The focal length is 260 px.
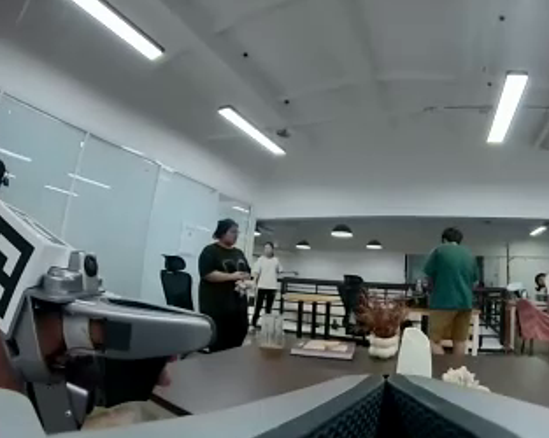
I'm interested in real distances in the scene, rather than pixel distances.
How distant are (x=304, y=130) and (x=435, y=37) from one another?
2746 millimetres

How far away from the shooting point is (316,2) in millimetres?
2405

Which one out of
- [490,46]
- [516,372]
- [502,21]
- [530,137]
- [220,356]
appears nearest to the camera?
[516,372]

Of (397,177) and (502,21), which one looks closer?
(502,21)

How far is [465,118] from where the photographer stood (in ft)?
10.225

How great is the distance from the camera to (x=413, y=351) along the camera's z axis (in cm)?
41.4

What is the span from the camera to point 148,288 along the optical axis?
360.7 centimetres

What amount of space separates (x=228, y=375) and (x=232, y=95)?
4.042 meters

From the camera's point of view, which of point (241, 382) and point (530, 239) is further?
point (530, 239)

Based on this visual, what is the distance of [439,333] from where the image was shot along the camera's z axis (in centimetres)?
206.2

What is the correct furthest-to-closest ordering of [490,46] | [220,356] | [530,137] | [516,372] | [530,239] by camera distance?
[530,239]
[530,137]
[490,46]
[220,356]
[516,372]

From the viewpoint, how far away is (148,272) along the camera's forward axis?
11.969 feet

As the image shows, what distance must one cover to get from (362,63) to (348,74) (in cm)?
27.6

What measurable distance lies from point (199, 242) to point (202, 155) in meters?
1.369

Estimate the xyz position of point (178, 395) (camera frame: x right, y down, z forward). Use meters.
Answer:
(-0.256, 0.396, 0.586)

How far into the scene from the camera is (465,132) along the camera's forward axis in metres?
3.406

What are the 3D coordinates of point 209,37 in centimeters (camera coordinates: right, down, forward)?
(-91.0, -211.5, 306.2)

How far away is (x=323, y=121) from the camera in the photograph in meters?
4.153

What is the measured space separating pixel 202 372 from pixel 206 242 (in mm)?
3814

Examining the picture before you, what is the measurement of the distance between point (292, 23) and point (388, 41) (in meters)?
1.104

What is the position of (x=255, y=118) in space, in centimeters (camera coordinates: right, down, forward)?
(-37.7, -165.3, 451.1)

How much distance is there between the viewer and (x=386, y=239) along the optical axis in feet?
16.165

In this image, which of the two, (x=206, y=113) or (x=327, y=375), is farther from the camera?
(x=206, y=113)
